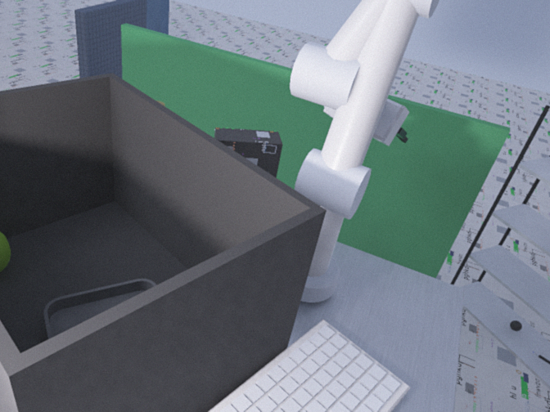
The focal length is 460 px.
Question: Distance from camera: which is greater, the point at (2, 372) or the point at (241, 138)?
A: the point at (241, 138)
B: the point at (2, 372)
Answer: A: the point at (241, 138)

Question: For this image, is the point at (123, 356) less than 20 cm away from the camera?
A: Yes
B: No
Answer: B: No

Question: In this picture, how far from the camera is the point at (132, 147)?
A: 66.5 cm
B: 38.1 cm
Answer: A: 66.5 cm

